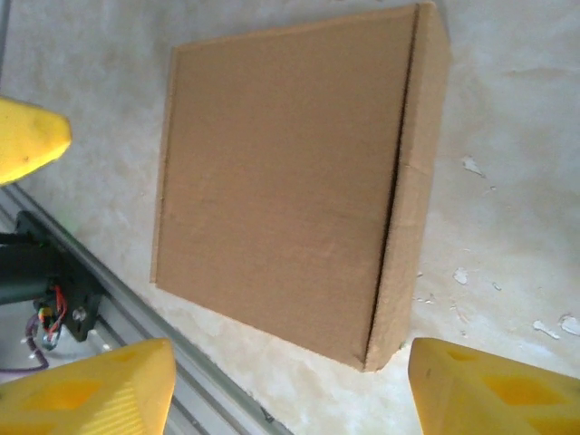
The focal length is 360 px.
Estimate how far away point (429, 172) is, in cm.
17.5
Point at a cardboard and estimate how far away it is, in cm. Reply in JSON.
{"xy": [301, 135], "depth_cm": 16.6}
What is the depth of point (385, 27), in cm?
14.4
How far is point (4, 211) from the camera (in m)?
0.499
